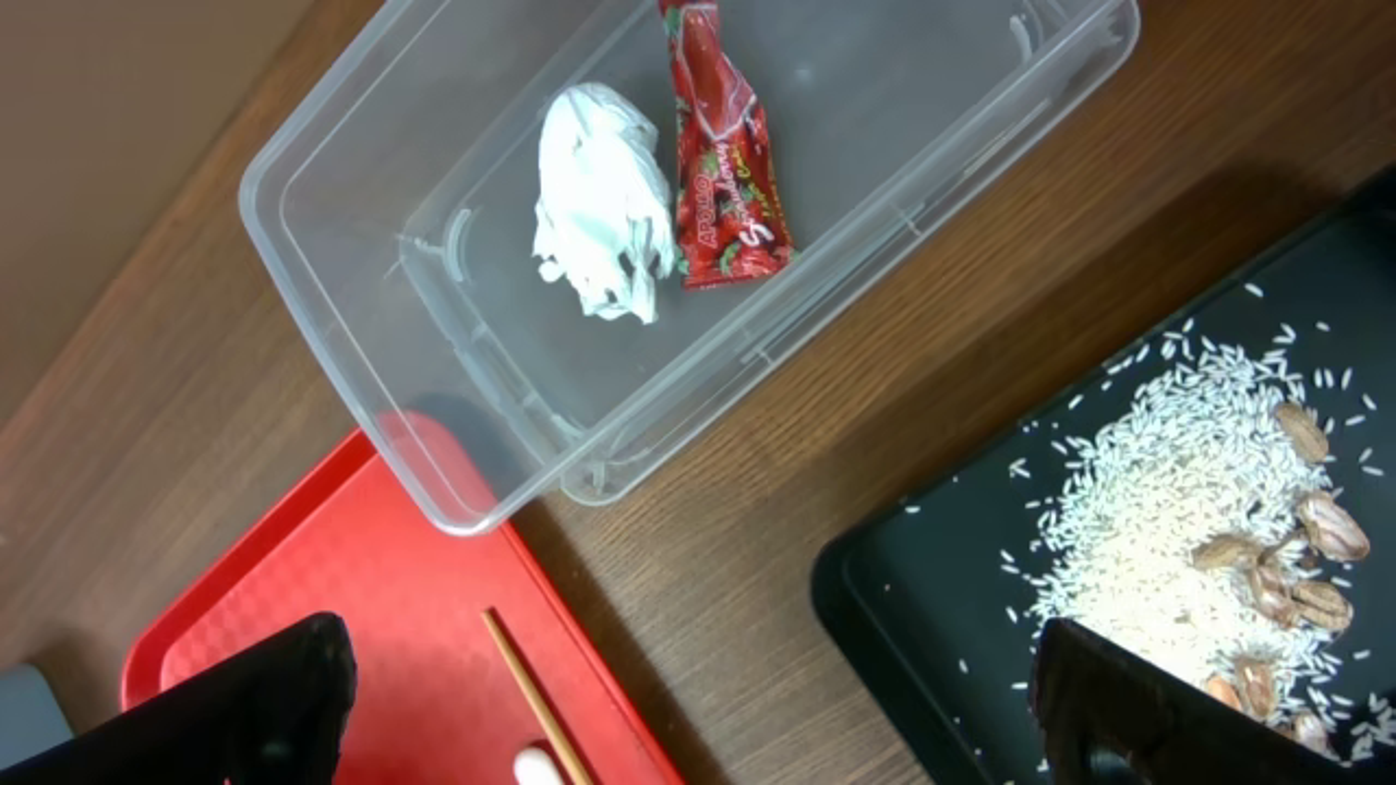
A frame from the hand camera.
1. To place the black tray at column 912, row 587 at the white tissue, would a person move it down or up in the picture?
up
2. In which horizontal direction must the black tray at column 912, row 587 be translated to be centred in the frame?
left
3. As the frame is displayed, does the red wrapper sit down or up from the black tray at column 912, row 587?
up
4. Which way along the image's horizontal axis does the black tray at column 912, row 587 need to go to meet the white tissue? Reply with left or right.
left
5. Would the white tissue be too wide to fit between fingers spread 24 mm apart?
Yes.
